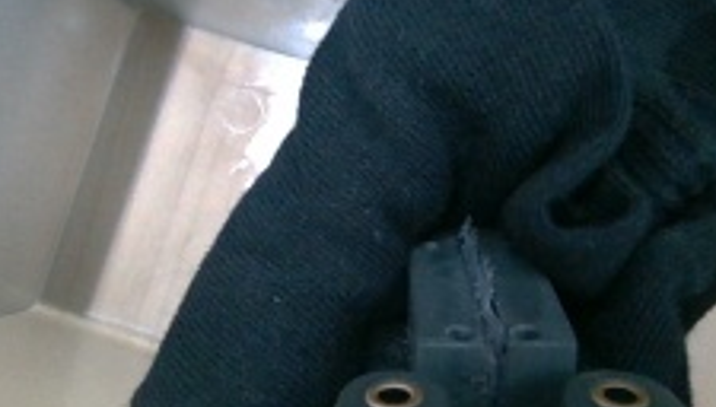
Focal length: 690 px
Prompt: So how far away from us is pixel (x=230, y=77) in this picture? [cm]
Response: 15.5 cm.

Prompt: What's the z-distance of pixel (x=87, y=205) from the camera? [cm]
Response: 15.5 cm.

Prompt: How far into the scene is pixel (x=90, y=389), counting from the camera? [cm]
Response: 12.0 cm.

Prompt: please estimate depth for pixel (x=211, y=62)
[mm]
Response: 156 mm.

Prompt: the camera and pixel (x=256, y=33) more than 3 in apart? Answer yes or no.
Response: Yes.

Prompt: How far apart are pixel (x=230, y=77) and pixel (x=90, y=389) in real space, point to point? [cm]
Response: 7.2 cm.

